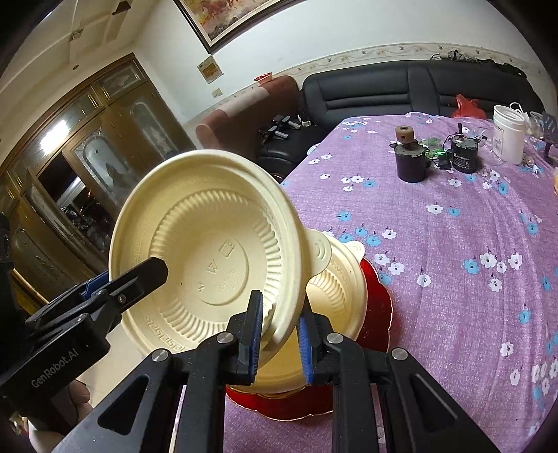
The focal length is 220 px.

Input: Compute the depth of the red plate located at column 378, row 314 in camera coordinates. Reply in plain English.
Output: That's 16.7 cm.
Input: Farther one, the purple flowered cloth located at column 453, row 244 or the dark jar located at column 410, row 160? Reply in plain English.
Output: The more distant is the dark jar.
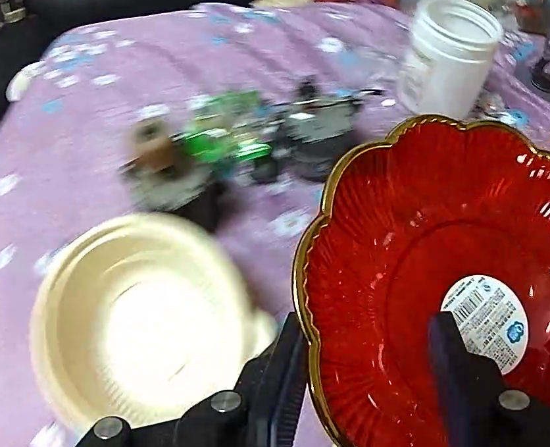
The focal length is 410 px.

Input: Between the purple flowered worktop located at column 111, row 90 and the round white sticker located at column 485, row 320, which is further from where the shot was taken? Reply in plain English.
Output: The purple flowered worktop is deeper.
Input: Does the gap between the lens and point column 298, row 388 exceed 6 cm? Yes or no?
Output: Yes
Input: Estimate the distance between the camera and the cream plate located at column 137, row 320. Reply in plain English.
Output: About 27.4 cm.
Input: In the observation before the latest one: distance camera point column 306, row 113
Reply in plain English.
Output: Estimated at 143.1 cm.
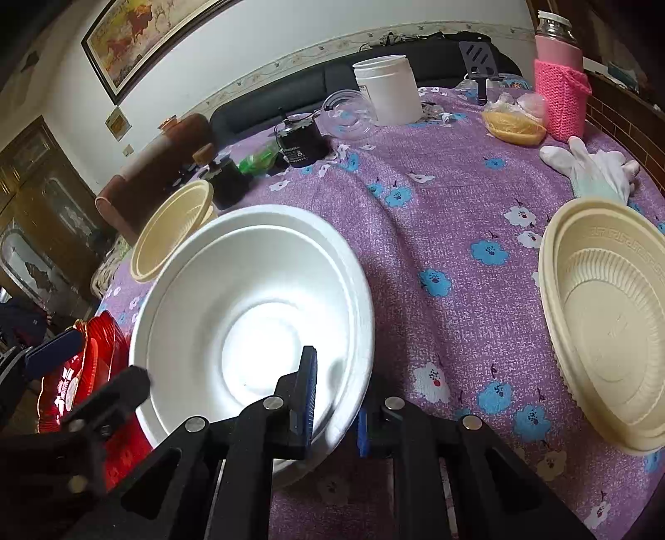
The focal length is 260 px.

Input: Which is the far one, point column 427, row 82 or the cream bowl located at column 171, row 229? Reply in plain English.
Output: Point column 427, row 82 is further.
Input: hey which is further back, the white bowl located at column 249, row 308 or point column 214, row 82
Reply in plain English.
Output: Point column 214, row 82 lies farther out.
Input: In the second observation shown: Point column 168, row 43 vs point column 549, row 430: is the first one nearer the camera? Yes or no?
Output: No
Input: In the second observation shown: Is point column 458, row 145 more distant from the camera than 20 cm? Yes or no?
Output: No
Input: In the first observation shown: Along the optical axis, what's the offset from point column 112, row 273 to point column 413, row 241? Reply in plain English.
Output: I'd say 11.8 cm.
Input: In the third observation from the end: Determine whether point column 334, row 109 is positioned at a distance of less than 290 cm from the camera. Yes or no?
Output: Yes
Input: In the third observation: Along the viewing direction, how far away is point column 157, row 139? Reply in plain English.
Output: Approximately 111.5 cm.
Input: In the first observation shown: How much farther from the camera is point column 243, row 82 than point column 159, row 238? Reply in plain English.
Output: Roughly 159.9 cm.
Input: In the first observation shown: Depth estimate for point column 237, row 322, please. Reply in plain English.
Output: 9.2 cm.
